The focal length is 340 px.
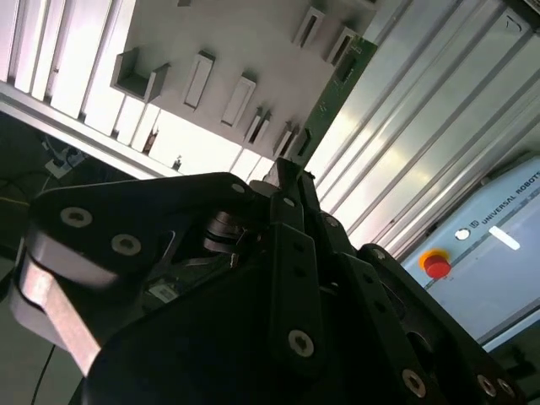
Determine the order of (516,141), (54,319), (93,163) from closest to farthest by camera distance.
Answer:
(54,319) < (516,141) < (93,163)

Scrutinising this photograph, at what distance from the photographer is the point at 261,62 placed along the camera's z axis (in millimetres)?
335

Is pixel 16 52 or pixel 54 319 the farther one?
pixel 16 52

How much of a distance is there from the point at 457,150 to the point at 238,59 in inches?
10.51

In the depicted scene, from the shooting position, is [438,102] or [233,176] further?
[438,102]

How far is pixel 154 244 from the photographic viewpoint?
0.257 feet

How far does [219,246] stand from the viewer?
4.39 inches

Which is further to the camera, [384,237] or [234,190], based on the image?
[384,237]

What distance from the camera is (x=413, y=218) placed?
1.426 ft

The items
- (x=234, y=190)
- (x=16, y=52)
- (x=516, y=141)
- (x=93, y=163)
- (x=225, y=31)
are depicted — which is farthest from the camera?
(x=93, y=163)

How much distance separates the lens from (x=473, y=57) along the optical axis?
0.332 metres

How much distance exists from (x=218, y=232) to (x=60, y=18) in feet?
1.148

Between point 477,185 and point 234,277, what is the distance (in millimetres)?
409

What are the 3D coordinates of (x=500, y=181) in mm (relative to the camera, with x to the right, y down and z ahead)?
(258, -20, 368)

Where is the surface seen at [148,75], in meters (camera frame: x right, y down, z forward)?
(-0.126, -0.130, 0.348)

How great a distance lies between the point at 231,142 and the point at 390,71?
187mm

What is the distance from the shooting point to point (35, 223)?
0.068 meters

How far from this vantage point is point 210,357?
0.062 meters

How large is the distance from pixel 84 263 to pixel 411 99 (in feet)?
1.199

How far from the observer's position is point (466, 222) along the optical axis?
39.5cm

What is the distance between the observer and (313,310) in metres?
0.075

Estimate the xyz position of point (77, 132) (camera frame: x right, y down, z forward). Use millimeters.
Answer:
(-230, -81, 397)

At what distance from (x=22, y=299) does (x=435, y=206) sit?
0.437 m
